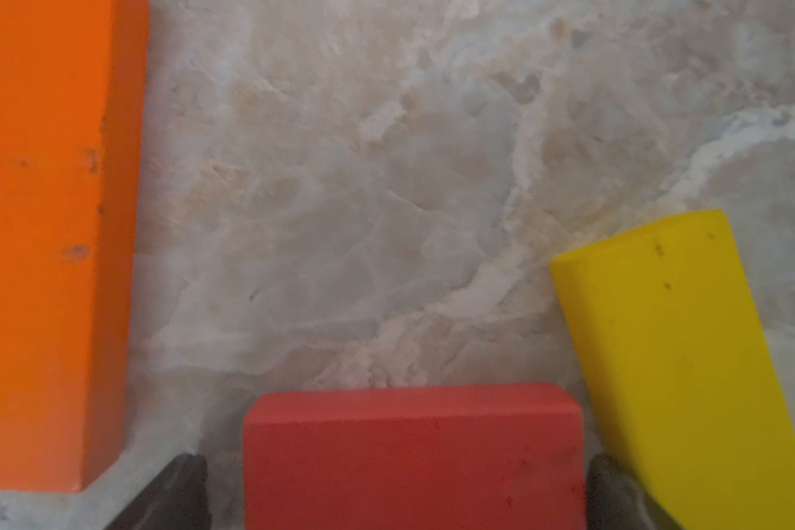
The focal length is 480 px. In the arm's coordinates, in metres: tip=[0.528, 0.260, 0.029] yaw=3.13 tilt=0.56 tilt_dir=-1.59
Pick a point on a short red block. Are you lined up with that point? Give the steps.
Short red block: at (415, 489)
Where the gripper would land: (392, 477)
Offset right in the image: about 0.004 m
Offset up in the image: about 0.001 m
Image right, in the arm's axes = (cos(yaw), sin(yaw)) = (cos(3.13), sin(3.13)) = (-1.000, 0.012)
Image up, in the arm's axes = (-sin(yaw), cos(yaw)) = (-0.012, -1.000)
Move = offset right * image right + offset up * image up = 0.004 * (-1.000, 0.012) + 0.001 * (-0.012, -1.000) = (-0.004, -0.001) m
Goal = tip + move = (0.528, 0.260) + (-0.004, -0.001) = (0.524, 0.259) m
Distance to move = sqrt((-0.004)^2 + (-0.001)^2) = 0.004 m
Lined up (within 0.02 m)? 0.004 < 0.02, so yes
